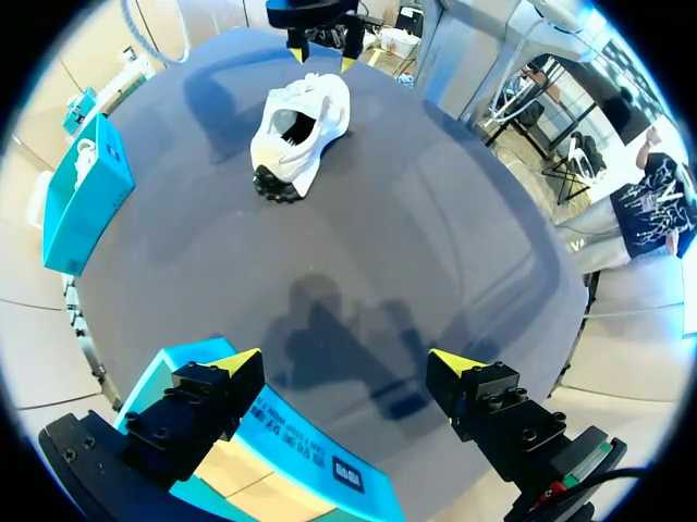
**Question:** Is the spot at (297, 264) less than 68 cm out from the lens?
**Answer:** yes

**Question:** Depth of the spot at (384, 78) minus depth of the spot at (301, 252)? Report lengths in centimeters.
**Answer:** 9.6 cm

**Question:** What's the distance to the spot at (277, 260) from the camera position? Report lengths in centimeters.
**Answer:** 32.6 cm

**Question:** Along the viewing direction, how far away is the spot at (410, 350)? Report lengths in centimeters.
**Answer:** 31.6 cm

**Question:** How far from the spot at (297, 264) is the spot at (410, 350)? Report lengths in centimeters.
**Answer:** 20.8 cm

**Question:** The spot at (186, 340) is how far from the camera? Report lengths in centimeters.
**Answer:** 28.9 cm

